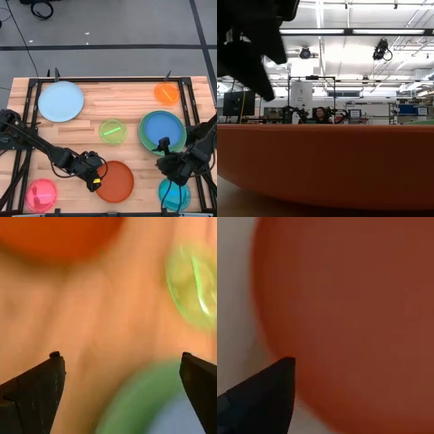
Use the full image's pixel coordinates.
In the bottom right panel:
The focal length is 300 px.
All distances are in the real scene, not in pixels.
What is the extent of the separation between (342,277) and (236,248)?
6.3 cm

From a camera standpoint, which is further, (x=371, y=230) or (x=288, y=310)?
(x=371, y=230)

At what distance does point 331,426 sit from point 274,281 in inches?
3.14

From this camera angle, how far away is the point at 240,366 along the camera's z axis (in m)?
0.167

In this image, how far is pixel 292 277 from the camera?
16.4cm

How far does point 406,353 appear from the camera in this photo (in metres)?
0.182

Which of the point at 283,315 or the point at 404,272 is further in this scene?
the point at 404,272

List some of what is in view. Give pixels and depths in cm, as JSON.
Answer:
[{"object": "plate", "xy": [401, 292], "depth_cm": 18.6}]

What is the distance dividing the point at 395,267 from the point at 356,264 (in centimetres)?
2.7

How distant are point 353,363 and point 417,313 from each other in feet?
0.180

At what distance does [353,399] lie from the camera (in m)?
0.165

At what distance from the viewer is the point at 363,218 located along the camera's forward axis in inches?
7.16

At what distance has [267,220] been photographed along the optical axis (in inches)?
5.99

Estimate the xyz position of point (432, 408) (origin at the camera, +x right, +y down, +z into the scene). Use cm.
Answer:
(6.6, 5.2, 17.8)

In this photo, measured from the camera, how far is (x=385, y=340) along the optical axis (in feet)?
0.587

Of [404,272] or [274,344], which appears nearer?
[274,344]

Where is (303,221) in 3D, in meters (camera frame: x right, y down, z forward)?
(-0.012, -0.059, 0.168)

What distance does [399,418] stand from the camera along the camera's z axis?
17.0 cm
